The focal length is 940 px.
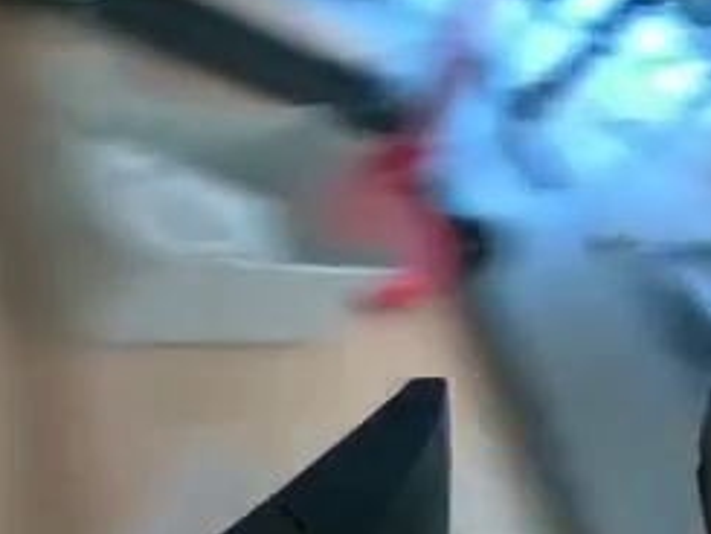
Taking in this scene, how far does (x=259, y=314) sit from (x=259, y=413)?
2.12 inches

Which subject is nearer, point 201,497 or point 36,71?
point 201,497

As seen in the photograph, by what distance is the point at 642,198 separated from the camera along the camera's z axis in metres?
3.36

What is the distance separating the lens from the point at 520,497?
57.6 cm

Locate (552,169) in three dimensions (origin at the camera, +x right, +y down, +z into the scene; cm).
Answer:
(66.0, -32.3, 308.3)

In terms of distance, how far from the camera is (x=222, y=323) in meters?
0.50

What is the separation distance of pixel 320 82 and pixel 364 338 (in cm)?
23.2

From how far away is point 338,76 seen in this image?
2.415ft

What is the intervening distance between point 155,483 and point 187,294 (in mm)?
93

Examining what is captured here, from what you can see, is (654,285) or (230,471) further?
(654,285)

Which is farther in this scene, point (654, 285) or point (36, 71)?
point (654, 285)

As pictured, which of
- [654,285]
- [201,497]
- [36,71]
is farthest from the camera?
[654,285]

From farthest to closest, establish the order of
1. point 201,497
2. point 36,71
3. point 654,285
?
point 654,285
point 36,71
point 201,497

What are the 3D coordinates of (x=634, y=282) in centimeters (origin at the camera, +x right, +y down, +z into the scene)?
(89.8, 5.1, 294.9)

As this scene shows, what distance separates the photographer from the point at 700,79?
12.320ft

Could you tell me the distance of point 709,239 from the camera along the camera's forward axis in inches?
134.26

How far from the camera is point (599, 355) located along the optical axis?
2554 mm

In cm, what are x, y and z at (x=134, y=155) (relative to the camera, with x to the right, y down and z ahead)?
(-12.0, -6.2, 54.8)

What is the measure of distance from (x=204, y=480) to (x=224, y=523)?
0.072 feet

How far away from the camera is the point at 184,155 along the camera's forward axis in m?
0.57

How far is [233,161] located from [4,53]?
0.449 feet

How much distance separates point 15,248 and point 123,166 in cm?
9.0

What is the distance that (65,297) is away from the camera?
0.46 m
